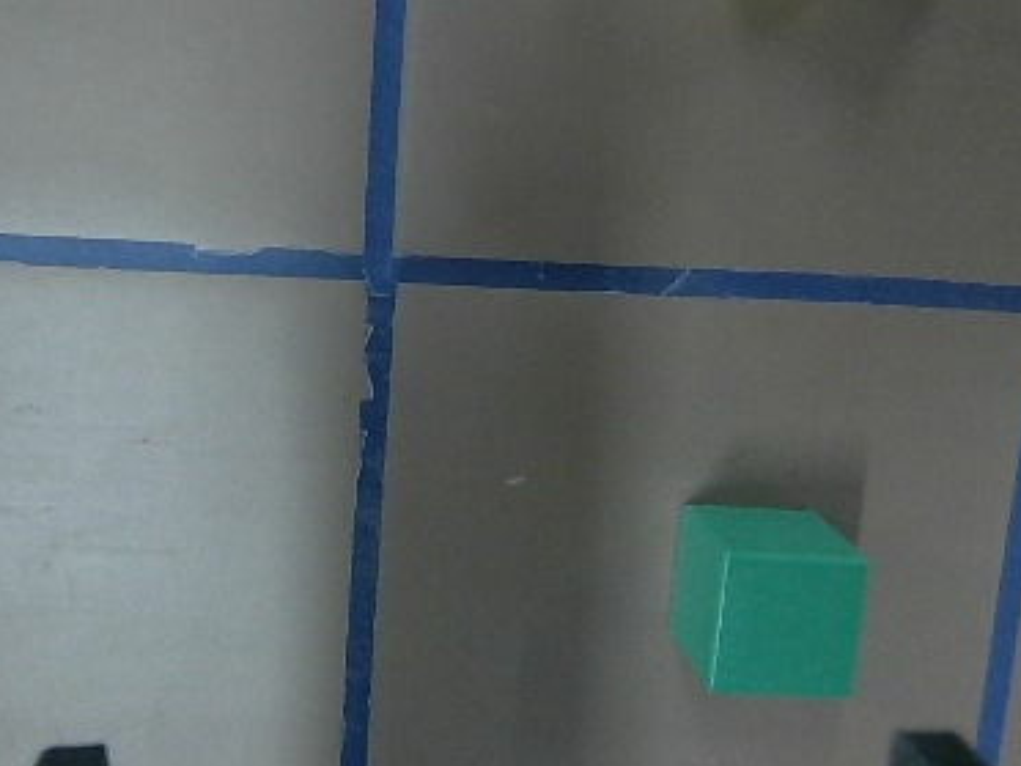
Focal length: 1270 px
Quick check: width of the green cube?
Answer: 0.064 m
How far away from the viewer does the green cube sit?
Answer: 0.412 m
